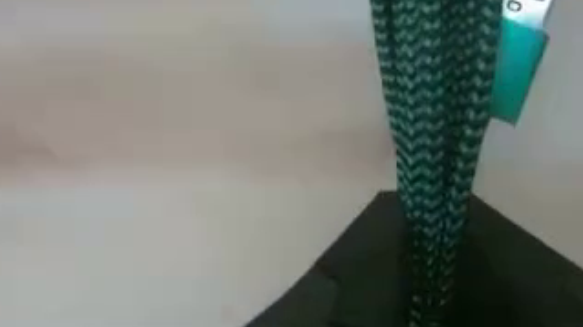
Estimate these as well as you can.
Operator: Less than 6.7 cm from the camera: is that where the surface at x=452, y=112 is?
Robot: No.
